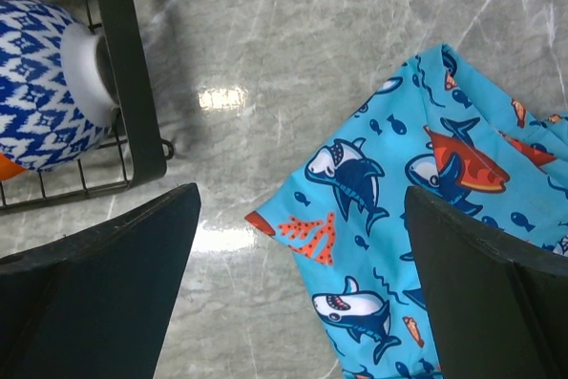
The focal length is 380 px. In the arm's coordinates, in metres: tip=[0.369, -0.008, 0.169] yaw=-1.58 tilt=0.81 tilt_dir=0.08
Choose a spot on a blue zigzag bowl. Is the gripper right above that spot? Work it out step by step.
Blue zigzag bowl: pixel (58, 106)
Spot straight below the gripper: (323, 161)
Offset right in the image ~ -0.149 m
Offset up in the image ~ 0.039 m
Image right, in the arm's axes = (cos(yaw), sin(yaw)) = (cos(-1.58), sin(-1.58)) = (-0.009, -1.000)
Image up, in the arm's axes = (-sin(yaw), cos(yaw)) = (1.000, -0.009)
Move = offset right * image right + offset up * image up = -0.149 * (-0.009, -1.000) + 0.039 * (1.000, -0.009) = (0.040, 0.149) m
Target = tip + move = (0.369, -0.008) + (0.040, 0.149) = (0.409, 0.141) m
Length of the move = sqrt(0.040**2 + 0.149**2) = 0.154 m
Lined up (within 0.02 m)? 0.154 >= 0.02, so no
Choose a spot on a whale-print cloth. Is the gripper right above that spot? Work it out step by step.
Whale-print cloth: pixel (440, 130)
Spot straight below the gripper: (323, 161)
Offset right in the image ~ 0.083 m
Offset up in the image ~ 0.024 m
Image right, in the arm's axes = (cos(yaw), sin(yaw)) = (cos(-1.58), sin(-1.58)) = (-0.009, -1.000)
Image up, in the arm's axes = (-sin(yaw), cos(yaw)) = (1.000, -0.009)
Move = offset right * image right + offset up * image up = 0.083 * (-0.009, -1.000) + 0.024 * (1.000, -0.009) = (0.023, -0.083) m
Target = tip + move = (0.369, -0.008) + (0.023, -0.083) = (0.392, -0.091) m
Length of the move = sqrt(0.023**2 + (-0.083)**2) = 0.086 m
Lined up (within 0.02 m)? 0.086 >= 0.02, so no
